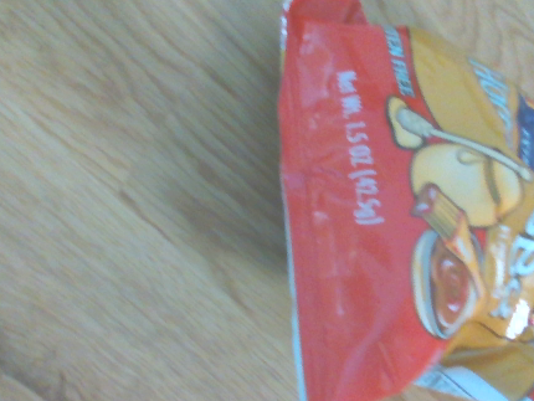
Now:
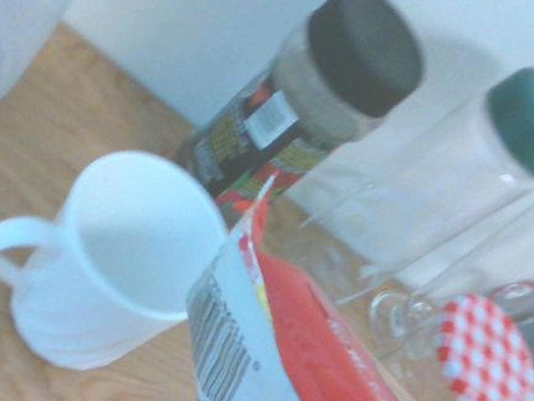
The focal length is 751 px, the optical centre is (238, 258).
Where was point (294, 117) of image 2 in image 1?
out of view
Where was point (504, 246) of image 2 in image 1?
out of view
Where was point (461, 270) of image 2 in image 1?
out of view
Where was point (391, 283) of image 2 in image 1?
out of view
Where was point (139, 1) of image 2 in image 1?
out of view
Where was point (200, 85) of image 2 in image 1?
out of view
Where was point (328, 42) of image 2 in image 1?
out of view
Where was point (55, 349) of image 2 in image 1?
out of view
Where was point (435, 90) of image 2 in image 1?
out of view
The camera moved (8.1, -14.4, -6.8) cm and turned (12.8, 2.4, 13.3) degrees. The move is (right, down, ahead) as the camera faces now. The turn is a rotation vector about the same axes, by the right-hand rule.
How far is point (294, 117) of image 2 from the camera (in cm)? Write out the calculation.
Same point in image 1: out of view, so can't triangulate
Depth by eye ≈ 38.0 cm
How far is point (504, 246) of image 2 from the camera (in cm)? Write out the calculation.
Same point in image 1: out of view, so can't triangulate
Depth by eye ≈ 48.0 cm
